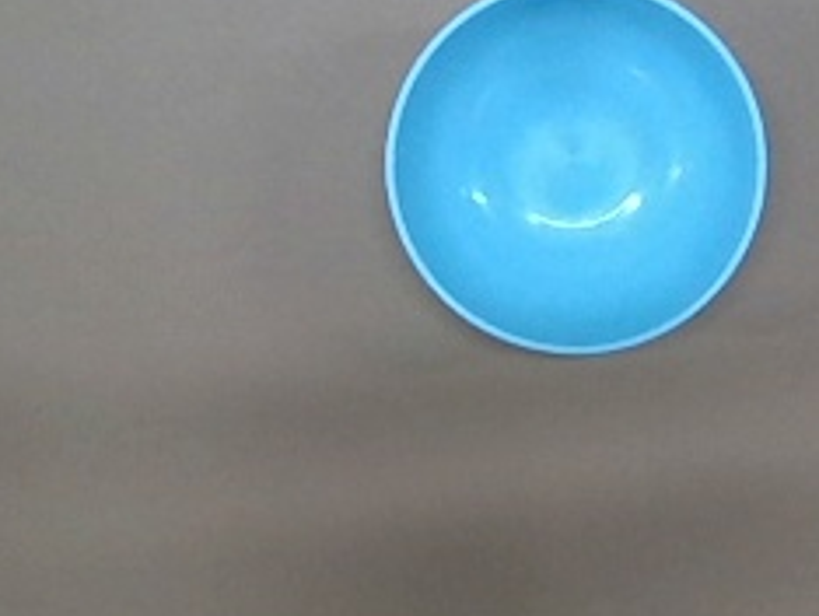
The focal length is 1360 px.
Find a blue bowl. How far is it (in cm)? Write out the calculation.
Location: (575, 148)
Edge pixels: (386, 166), (764, 166)
Apparent size = 764 − 386 = 378 px
Real size ≈ 14.0 cm
Depth = focal length × real size ÷ apparent size = 1360 × 14.0 ÷ 378 = 50.4 cm
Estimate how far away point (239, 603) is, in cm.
56.0
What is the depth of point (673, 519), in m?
0.555
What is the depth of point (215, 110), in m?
0.524
